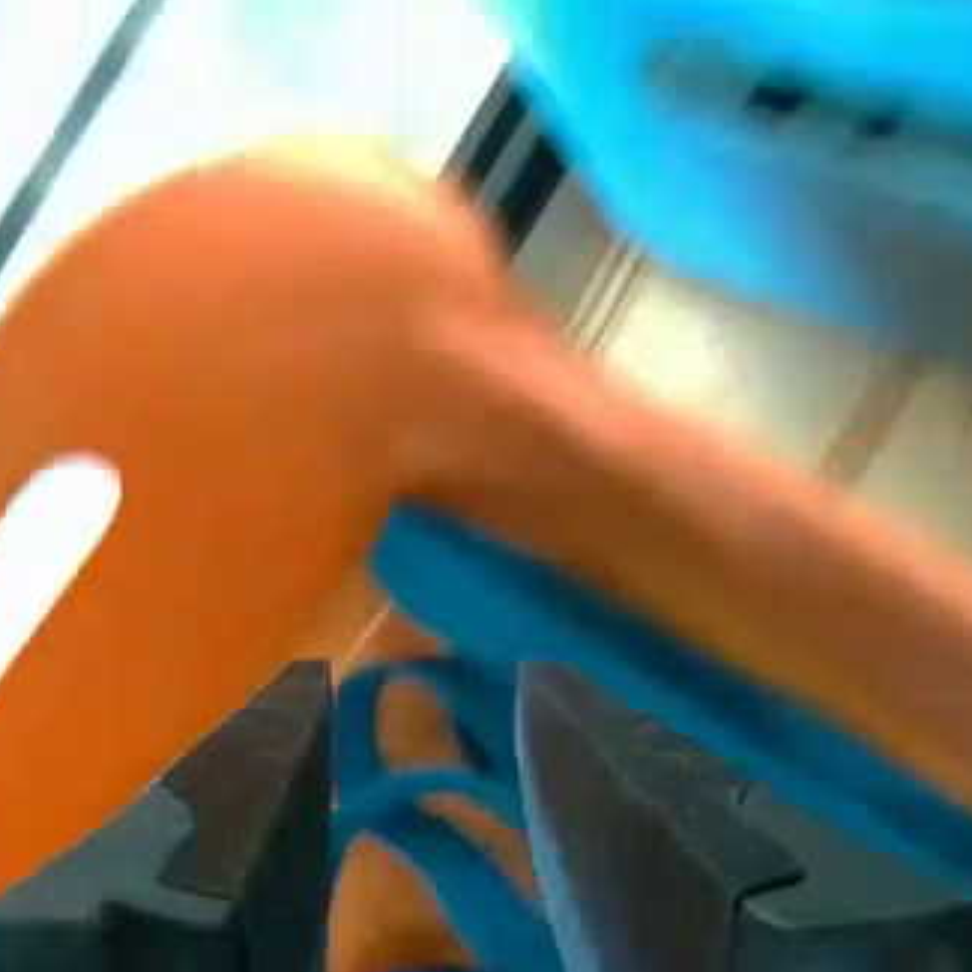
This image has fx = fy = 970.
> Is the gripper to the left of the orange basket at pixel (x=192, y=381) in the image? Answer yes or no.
No
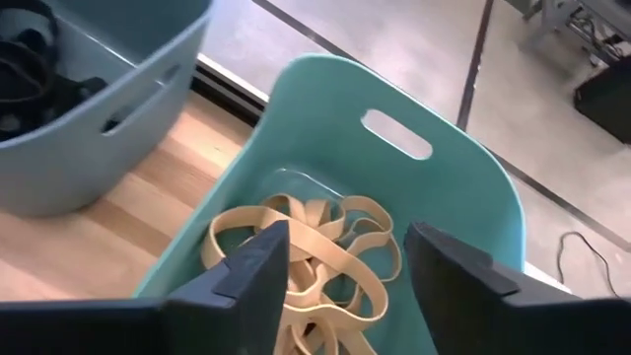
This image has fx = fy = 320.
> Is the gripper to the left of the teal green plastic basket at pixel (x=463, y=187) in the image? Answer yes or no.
Yes
